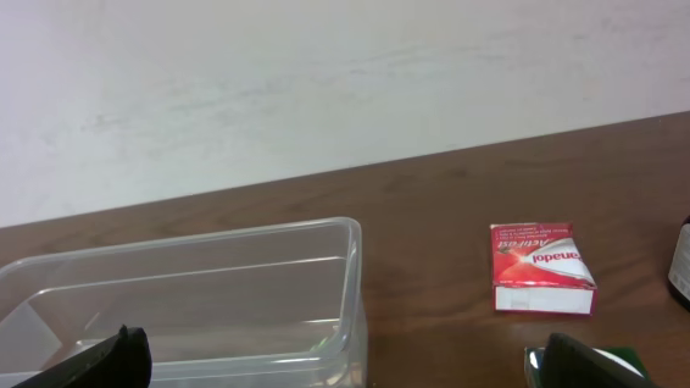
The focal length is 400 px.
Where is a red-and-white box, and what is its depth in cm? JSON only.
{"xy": [541, 278], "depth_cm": 29.5}
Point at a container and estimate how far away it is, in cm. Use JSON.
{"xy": [241, 298], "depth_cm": 33.4}
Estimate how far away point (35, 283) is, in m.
0.332
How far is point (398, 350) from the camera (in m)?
0.307
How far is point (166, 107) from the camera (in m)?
0.581
